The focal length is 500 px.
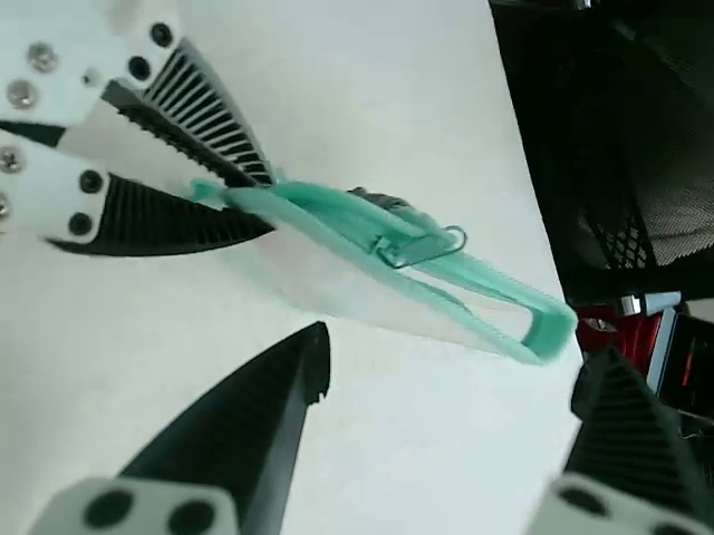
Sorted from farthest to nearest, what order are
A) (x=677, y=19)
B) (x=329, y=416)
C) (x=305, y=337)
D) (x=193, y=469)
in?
(x=677, y=19) → (x=329, y=416) → (x=305, y=337) → (x=193, y=469)

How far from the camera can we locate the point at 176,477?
80mm

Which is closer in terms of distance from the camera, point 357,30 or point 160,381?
point 160,381

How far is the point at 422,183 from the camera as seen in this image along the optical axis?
417 millimetres

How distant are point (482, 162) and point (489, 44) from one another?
4.59 inches

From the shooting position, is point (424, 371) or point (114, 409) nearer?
point (114, 409)

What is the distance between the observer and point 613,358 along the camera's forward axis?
12.0 centimetres

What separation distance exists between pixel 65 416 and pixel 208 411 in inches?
8.69

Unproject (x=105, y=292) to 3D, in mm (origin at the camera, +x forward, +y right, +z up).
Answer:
(286, -148, -14)

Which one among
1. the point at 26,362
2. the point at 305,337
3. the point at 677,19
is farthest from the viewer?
the point at 677,19

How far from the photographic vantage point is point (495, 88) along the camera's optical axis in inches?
18.61

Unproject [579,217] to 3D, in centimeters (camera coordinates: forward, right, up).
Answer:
(78.8, 33.1, 7.8)

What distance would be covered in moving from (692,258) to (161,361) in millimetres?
679

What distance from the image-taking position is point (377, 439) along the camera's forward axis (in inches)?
14.62

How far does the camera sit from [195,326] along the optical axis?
31.0cm

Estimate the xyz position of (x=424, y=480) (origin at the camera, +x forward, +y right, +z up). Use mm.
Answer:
(390, 44, -165)

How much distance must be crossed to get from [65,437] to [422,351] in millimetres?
245

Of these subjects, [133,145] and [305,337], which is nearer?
[305,337]

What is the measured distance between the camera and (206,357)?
1.022 feet

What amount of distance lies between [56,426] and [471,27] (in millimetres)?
446

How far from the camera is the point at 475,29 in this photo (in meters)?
0.47

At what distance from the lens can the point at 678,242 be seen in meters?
0.69
